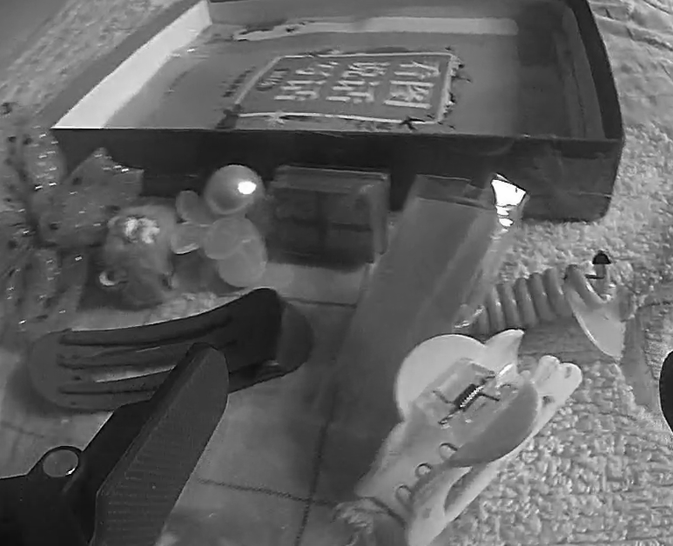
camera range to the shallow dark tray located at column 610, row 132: 19 cm
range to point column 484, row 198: 16 cm
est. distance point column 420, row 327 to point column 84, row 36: 50 cm
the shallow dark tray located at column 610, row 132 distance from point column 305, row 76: 19 cm
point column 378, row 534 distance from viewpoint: 14 cm
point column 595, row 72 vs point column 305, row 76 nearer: point column 595, row 72
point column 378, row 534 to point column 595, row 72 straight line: 23 cm
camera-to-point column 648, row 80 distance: 26 cm
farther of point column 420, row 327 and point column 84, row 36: point column 84, row 36
